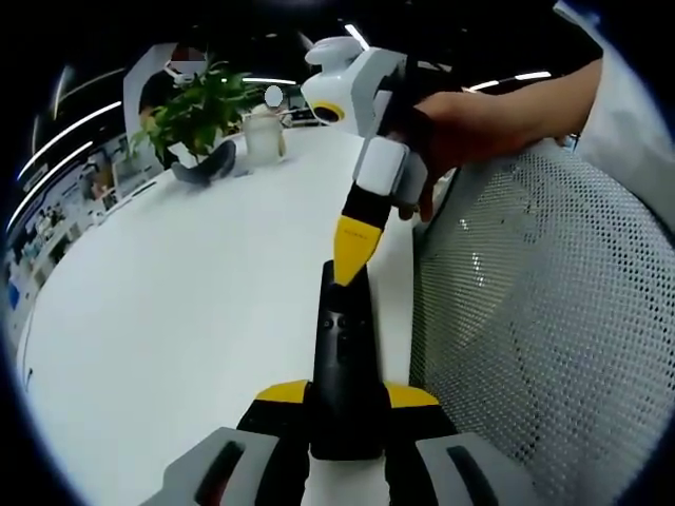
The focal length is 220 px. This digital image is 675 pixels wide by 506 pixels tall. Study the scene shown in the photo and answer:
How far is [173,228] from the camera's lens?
27.9cm

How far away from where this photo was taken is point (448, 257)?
7.23 inches

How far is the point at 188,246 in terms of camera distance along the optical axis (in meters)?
0.240

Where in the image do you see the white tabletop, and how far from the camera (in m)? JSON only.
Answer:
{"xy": [189, 316], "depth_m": 0.159}

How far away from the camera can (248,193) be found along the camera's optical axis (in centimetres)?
35.2

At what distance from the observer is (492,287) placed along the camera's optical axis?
13.2 centimetres

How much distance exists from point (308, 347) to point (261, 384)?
4.2 centimetres

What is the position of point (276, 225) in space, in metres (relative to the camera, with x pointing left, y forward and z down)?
(0.090, 0.265, -0.057)

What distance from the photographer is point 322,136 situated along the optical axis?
31.94 inches

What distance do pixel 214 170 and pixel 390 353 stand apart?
561 millimetres

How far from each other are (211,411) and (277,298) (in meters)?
0.105

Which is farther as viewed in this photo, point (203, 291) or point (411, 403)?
point (203, 291)

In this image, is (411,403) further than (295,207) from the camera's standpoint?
No

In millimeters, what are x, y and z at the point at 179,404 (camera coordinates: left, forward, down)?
(118, 100, 93)

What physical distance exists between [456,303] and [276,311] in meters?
0.140

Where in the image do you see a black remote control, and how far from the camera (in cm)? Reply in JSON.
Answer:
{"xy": [344, 357], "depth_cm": 11.5}

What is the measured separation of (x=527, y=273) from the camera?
0.106 m

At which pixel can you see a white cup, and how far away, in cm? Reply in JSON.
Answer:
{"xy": [262, 136], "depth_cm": 43.3}

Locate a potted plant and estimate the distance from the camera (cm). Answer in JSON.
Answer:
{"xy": [194, 111], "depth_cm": 33.6}

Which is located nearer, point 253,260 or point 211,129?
point 253,260

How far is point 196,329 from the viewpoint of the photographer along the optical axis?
150mm
